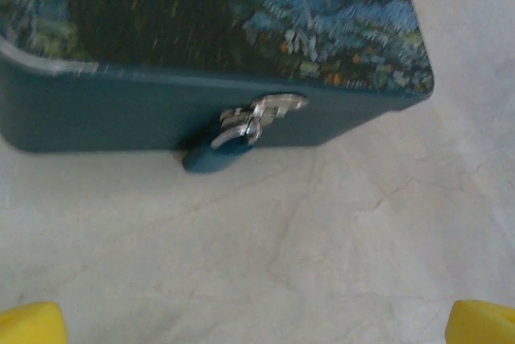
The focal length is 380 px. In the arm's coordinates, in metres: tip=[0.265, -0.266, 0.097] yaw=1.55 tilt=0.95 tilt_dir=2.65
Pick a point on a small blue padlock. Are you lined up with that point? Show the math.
Small blue padlock: at (231, 138)
Where the gripper would land if lowered straight down: (150, 321)
Offset right in the image ≈ 0.016 m
Offset up in the image ≈ 0.071 m
Image right, in the arm's axes = (cos(yaw), sin(yaw)) = (cos(1.55), sin(1.55)) = (0.021, 1.000)
Image up, in the arm's axes = (-sin(yaw), cos(yaw)) = (-1.000, 0.021)
Move = offset right × image right + offset up × image up = 0.016 × (0.021, 1.000) + 0.071 × (-1.000, 0.021) = (-0.071, 0.017) m
Goal = tip + move = (0.265, -0.266) + (-0.071, 0.017) = (0.194, -0.249) m
Length of the move = √((-0.071)² + 0.017²) = 0.073 m
Lined up (within 0.02 m)? 0.073 ≥ 0.02, so no
